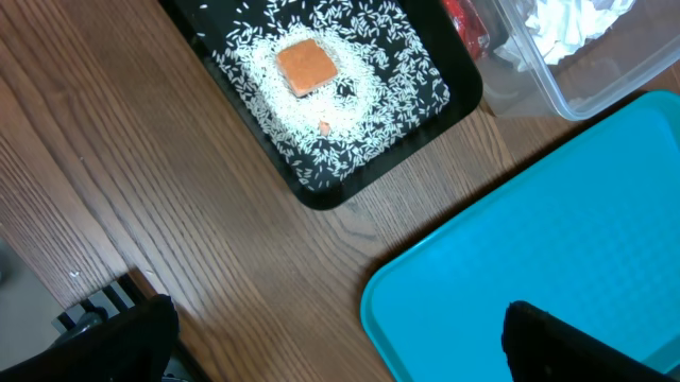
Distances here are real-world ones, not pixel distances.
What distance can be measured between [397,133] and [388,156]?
0.078ft

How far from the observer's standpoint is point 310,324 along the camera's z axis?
1.090ft

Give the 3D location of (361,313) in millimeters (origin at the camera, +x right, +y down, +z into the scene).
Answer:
(20, 117, 334)

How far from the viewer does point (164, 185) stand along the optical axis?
0.296 metres

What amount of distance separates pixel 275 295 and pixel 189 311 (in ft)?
0.255

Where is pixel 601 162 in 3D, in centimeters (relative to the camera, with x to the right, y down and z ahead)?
(28.1, -3.2, 36.8)

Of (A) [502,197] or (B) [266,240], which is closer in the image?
(B) [266,240]

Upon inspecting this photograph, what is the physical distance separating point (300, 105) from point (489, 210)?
21.6 cm

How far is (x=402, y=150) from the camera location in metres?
0.324

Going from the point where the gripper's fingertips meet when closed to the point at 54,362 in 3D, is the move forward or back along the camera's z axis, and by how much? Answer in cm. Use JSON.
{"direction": "back", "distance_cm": 3.7}

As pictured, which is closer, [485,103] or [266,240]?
[266,240]

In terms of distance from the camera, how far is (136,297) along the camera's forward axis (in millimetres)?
295

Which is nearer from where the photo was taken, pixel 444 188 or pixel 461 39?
pixel 461 39

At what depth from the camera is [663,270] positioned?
0.395 metres

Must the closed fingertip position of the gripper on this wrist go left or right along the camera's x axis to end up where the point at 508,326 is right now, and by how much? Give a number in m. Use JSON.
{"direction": "right", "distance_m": 0.047}

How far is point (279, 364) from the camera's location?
331mm

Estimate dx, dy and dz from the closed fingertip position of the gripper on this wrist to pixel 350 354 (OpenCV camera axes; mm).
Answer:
(9, 129, 248)

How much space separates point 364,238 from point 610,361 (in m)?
0.272

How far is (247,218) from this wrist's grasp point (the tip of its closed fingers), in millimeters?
232

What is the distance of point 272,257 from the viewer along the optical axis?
12.56 inches

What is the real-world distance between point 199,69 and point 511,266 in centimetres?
35.9

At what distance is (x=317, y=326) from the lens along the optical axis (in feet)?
1.096

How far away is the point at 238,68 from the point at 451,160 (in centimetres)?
21.4

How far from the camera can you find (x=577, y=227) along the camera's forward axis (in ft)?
1.219

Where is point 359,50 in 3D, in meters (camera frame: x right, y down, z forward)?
(0.016, -0.127, 0.308)
